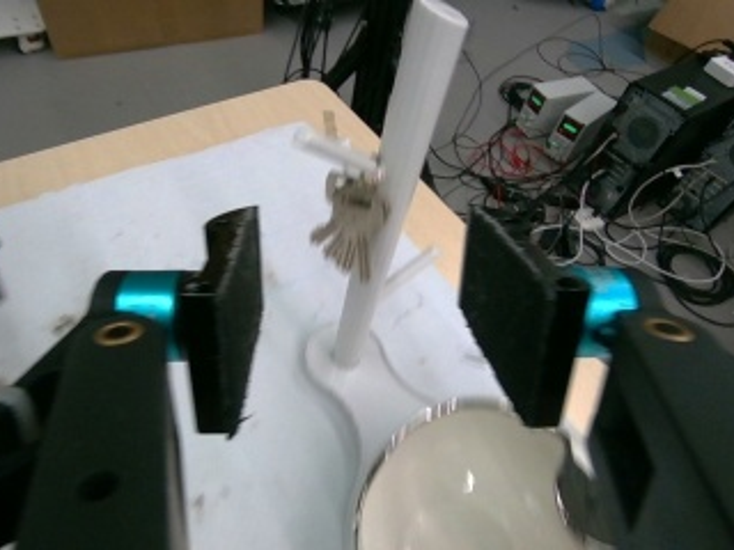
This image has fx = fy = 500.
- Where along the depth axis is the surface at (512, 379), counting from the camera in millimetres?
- 94 mm
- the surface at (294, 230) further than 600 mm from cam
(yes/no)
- No
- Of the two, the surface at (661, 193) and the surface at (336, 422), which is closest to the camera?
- The surface at (336, 422)
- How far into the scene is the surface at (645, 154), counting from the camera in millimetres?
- 1298 mm
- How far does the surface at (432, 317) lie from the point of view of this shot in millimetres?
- 403 mm
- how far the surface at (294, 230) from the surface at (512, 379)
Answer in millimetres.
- 358 mm
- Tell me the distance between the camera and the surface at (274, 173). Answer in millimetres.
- 473 mm
